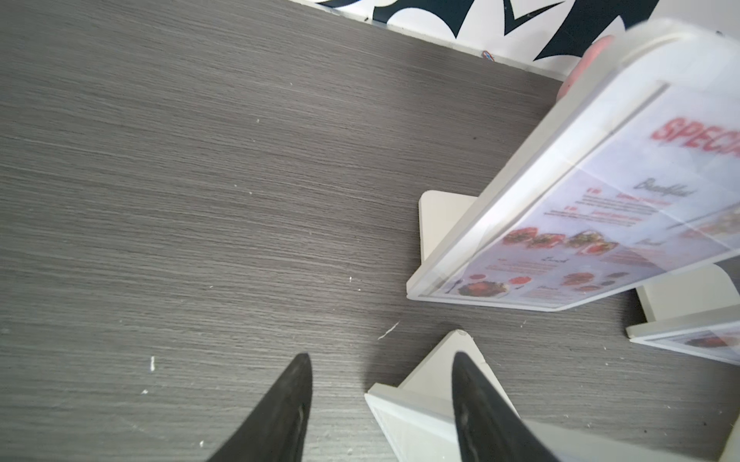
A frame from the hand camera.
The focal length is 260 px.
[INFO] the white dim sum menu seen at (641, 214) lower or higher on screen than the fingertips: higher
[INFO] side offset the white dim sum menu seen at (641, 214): 126mm right
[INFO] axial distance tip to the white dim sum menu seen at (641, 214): 49mm
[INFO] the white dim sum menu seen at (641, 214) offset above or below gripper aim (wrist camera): 36mm up
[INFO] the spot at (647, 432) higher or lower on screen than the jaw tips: lower
